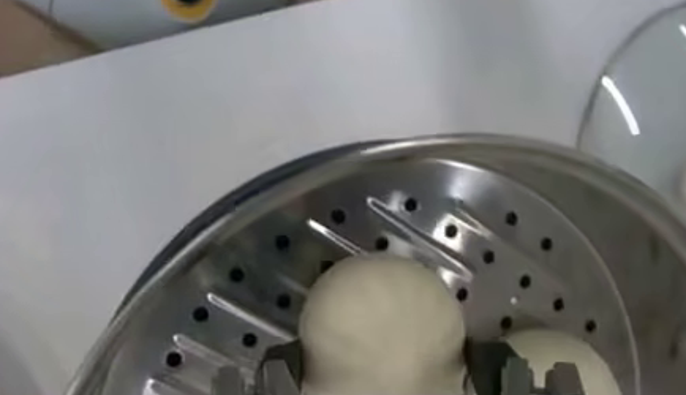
Prompt: Which is at less depth: point (678,361) or point (166,114)?
Response: Point (678,361).

Prompt: Could you check which is nearer to the camera, point (122,37) or point (474,180)?
Response: Point (474,180).

Prompt: Tell me the distance between point (166,114) and point (416,278). (in centimetres) A rough figure will do.
Response: 23 cm.

Prompt: point (416,278) or point (162,136) nearer to camera
Response: Point (416,278).

Prompt: How far away does point (490,59) sit from the point where this was shot (centimetres)? A rough figure will do.
Response: 41 cm.

